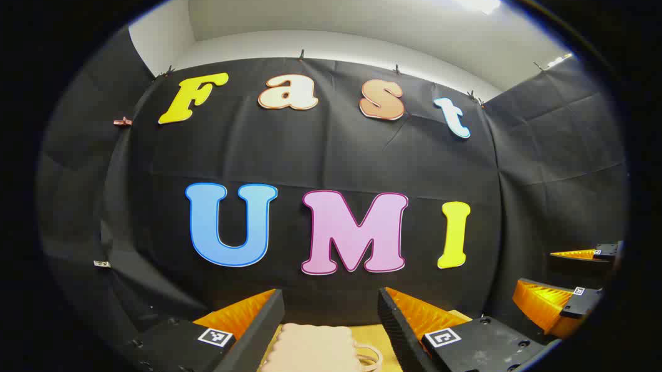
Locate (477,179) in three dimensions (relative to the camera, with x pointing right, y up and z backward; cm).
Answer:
(71.0, 4.9, -79.3)

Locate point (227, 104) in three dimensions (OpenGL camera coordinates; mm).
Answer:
(-434, 395, -709)

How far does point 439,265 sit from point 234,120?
1053 mm

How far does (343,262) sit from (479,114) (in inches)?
51.53

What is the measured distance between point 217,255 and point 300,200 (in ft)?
1.24

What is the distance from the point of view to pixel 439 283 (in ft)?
2.19

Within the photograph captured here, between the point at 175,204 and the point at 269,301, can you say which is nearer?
the point at 269,301

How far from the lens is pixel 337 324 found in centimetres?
63.3

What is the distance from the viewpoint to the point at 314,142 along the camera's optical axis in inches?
28.36

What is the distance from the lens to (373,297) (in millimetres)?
646

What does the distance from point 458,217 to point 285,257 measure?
705mm

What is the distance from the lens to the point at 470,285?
0.68m

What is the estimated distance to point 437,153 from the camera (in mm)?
798

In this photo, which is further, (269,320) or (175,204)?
(175,204)

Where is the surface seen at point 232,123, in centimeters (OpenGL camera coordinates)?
(-38.5, 28.2, -69.0)

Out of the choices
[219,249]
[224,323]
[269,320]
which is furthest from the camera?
[219,249]

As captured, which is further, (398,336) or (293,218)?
(293,218)

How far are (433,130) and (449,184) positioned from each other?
305 mm

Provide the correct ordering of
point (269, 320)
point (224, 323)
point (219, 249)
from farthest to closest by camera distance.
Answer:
point (219, 249) → point (269, 320) → point (224, 323)

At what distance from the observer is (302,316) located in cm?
62.7

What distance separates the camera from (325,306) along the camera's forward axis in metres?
0.63

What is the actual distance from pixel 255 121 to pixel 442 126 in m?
0.86

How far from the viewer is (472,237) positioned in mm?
706
